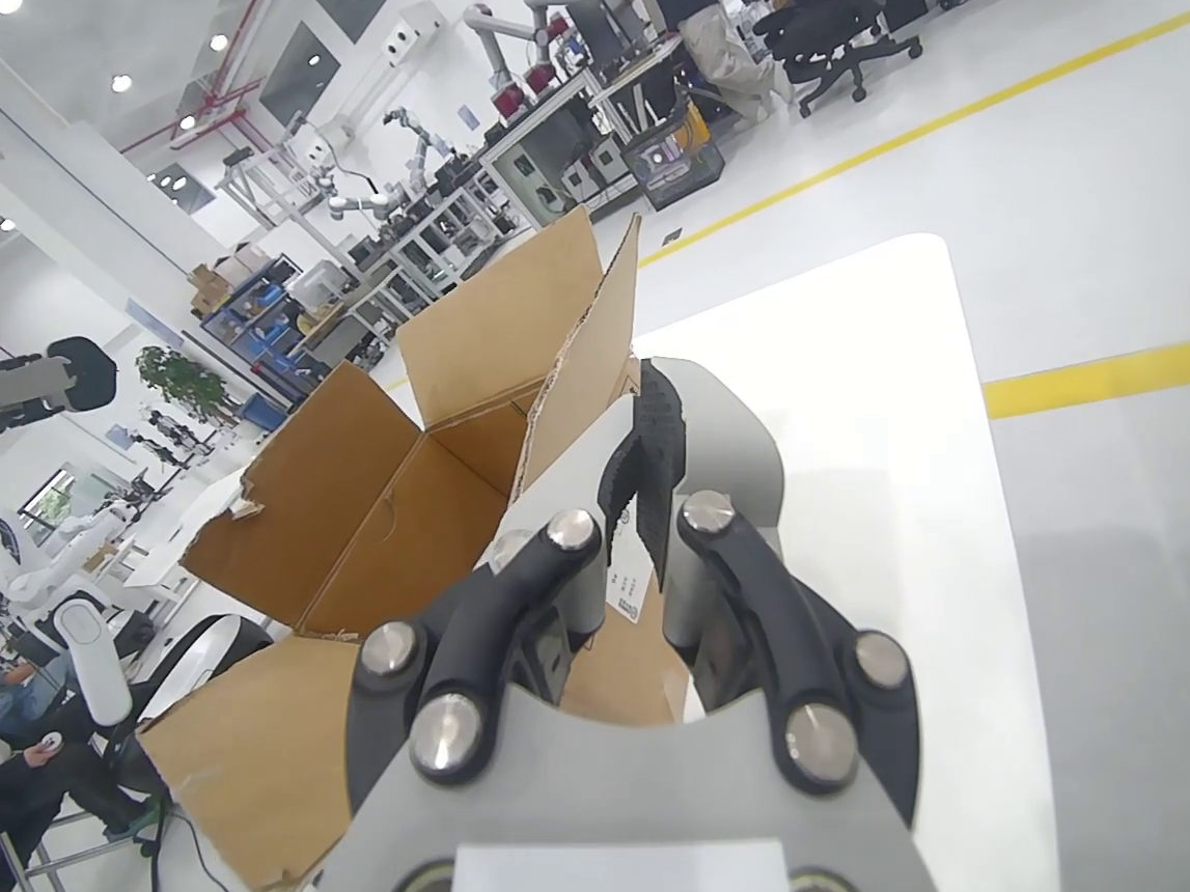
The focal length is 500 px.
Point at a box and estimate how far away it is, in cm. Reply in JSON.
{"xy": [361, 513], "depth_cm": 48.9}
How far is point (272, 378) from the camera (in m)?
4.232
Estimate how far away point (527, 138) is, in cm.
369.9
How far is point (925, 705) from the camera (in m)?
0.258
